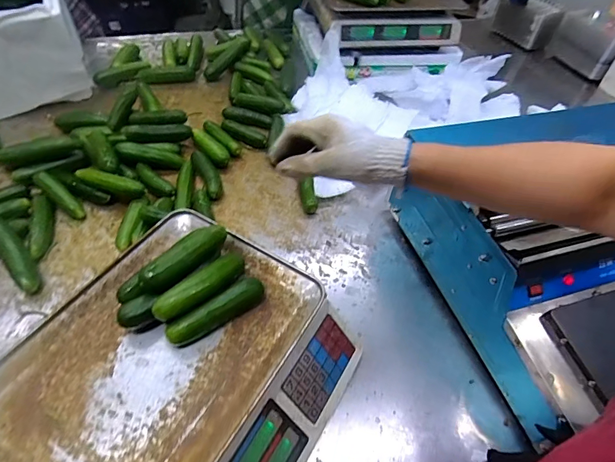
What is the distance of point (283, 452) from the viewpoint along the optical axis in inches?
16.96

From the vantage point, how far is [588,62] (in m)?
1.158

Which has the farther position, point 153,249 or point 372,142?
point 153,249

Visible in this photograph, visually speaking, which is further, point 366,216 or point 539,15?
point 539,15

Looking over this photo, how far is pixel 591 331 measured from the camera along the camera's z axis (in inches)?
18.72

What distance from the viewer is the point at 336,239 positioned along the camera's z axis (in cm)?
69.6

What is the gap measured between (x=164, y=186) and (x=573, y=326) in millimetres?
642

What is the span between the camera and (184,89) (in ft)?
3.208

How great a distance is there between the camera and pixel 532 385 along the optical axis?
47.3 centimetres

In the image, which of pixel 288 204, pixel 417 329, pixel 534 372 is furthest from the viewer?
pixel 288 204

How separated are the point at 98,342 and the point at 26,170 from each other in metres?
0.482

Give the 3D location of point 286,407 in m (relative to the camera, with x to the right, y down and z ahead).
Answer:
(-0.023, 0.197, 0.443)

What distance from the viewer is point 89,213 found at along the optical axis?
2.312 ft

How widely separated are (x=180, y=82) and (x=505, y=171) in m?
0.871

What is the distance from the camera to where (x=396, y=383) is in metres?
0.537

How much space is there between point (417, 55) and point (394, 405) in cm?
85.5

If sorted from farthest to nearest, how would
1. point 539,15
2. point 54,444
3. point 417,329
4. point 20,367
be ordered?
point 539,15 → point 417,329 → point 20,367 → point 54,444

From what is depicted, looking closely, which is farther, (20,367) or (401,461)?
(401,461)

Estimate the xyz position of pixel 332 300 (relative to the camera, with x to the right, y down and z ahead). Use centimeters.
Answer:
(3.8, 10.8, 61.6)

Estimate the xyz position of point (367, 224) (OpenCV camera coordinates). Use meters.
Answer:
(0.111, -0.012, 0.738)

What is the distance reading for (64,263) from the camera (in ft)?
2.057

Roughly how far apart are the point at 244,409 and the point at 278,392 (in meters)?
0.060

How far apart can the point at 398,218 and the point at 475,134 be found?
0.607 ft
